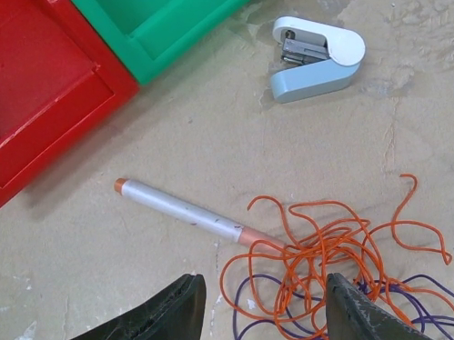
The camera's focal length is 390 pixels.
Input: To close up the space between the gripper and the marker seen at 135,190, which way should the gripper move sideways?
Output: left
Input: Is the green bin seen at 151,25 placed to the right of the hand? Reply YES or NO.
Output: NO
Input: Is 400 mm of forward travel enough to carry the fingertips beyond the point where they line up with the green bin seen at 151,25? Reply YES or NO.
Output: YES
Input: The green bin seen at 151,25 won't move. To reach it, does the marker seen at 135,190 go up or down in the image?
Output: up
